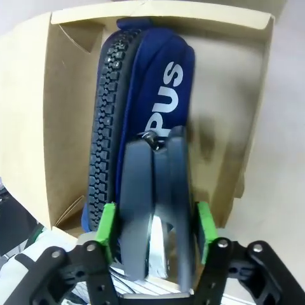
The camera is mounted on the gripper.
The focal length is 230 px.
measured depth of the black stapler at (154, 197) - 12.6cm
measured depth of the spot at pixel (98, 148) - 16.2cm
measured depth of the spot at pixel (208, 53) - 20.8cm
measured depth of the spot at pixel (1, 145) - 29.2cm
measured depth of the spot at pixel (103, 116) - 15.9cm
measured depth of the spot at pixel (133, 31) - 15.7cm
